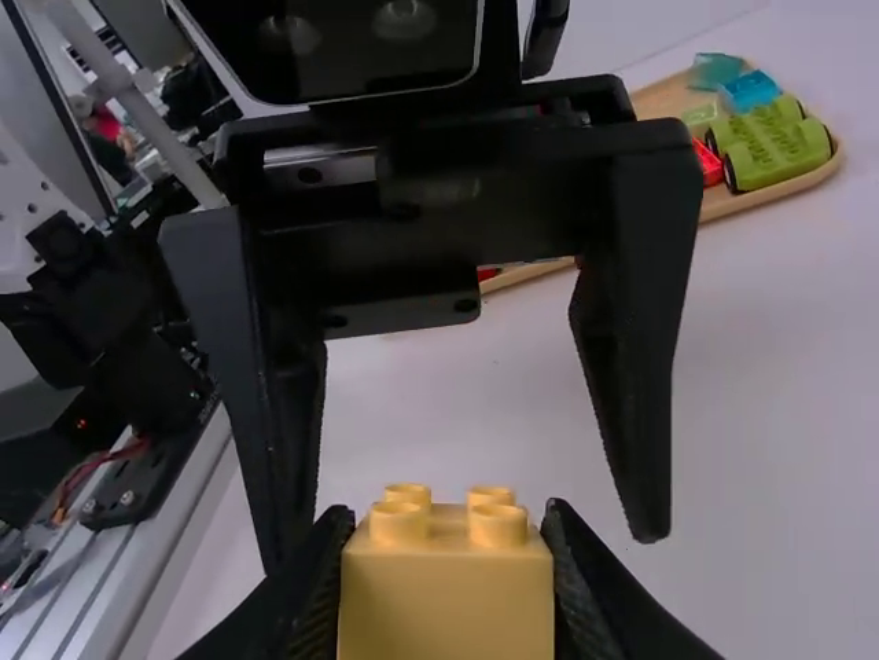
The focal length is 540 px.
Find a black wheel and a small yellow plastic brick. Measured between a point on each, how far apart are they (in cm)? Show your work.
Black wheel: at (728, 161), depth ≈ 36.9 cm
Small yellow plastic brick: at (444, 580), depth ≈ 7.8 cm
Difference in the image plane ≈ 25.2 cm
Depth difference = 36.9 - 7.8 = 29.1 cm
Distance = √(difference in the image plane² + depth difference²) = √(25.2² + 29.1²) = 38.5 cm
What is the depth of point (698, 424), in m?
0.27
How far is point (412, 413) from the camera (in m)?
0.37
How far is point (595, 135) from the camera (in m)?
0.12
